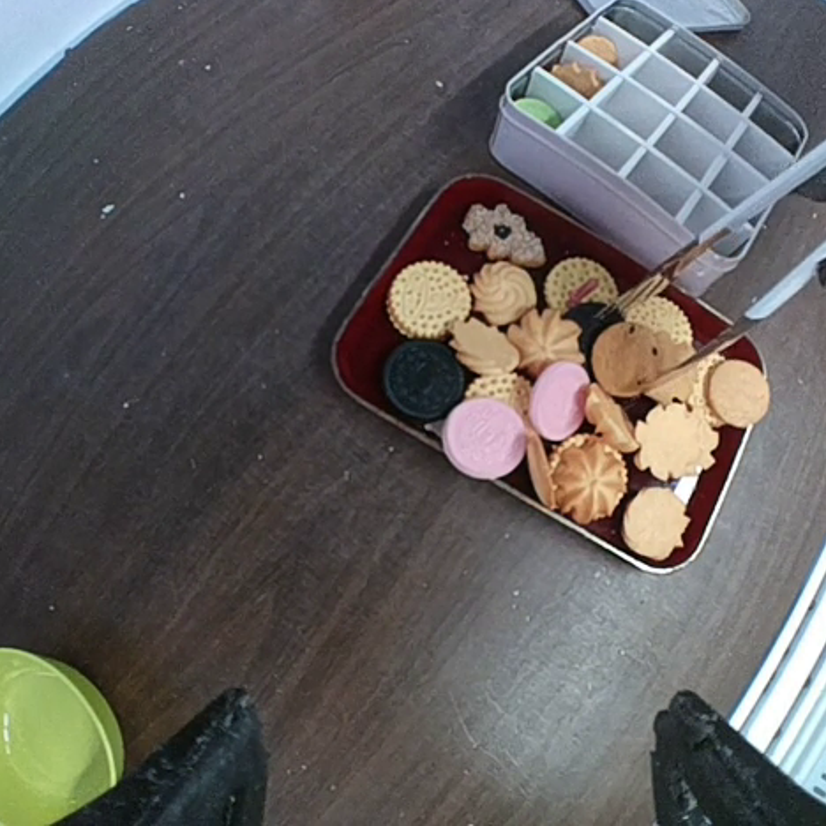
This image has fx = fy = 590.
Prompt: teleop here, will the tan cookie at <428, 300> fit between the pads at 10 centimetres open?
A. Yes
B. No
Response: A

Prompt: Tell me the distance between the lime green bowl at <36, 745> and the tan cookie at <428, 300>.
A. 73.5 centimetres
B. 35.4 centimetres
C. 24.6 centimetres
D. 51.0 centimetres
Response: B

